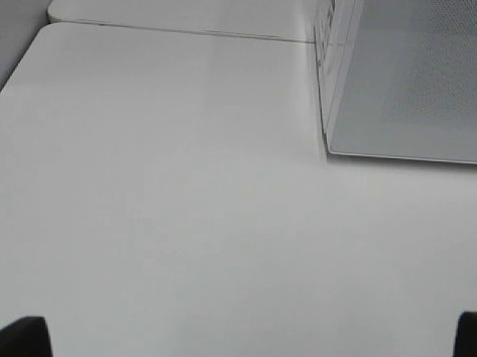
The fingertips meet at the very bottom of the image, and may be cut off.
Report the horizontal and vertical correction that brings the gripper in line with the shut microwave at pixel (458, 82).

The move is 7.4 inches right and 1.1 inches up.

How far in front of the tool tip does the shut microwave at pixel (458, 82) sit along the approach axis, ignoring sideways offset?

I'd say 14.2 inches.

